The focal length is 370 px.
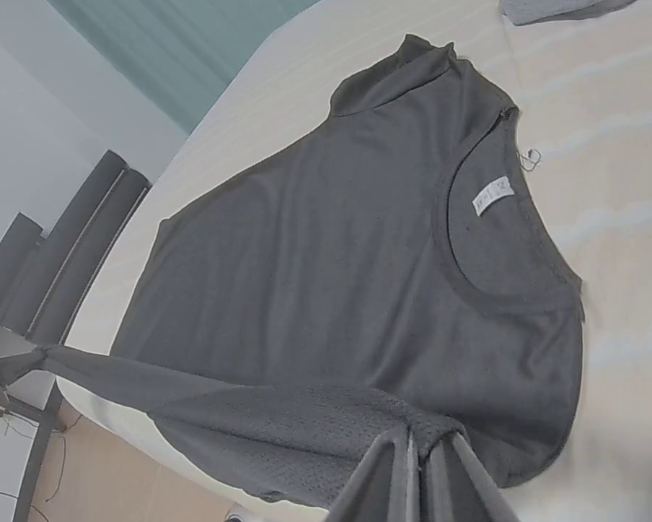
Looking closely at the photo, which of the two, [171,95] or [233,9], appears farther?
[171,95]

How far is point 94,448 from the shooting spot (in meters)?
1.489

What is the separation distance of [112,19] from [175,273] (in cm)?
229.8

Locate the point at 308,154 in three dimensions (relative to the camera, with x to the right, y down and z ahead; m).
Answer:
(-0.024, -0.129, 0.452)

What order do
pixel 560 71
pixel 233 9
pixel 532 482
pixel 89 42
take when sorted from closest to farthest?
pixel 532 482 → pixel 560 71 → pixel 233 9 → pixel 89 42

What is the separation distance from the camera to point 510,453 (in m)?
0.142

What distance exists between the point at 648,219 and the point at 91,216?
252.0 cm

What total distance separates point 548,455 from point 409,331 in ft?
0.346

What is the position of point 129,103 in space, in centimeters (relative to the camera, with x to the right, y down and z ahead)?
(-133.9, -100.1, 229.2)

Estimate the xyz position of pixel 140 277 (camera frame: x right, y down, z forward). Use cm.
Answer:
(-32.3, 3.0, 63.7)

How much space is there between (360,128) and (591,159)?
0.864 ft

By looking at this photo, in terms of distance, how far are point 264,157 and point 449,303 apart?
428 mm

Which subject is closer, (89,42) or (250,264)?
(250,264)

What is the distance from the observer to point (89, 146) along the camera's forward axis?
215.0 cm

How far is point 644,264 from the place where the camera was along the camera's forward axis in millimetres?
151

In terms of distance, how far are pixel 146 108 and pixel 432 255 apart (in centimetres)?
271.3

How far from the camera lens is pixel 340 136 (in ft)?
1.399

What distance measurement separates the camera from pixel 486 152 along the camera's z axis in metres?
0.262

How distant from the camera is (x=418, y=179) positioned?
11.82 inches

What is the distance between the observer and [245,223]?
461mm

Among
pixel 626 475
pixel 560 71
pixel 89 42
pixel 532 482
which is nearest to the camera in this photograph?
pixel 626 475

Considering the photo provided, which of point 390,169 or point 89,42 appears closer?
point 390,169

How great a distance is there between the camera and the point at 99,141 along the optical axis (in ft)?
7.127
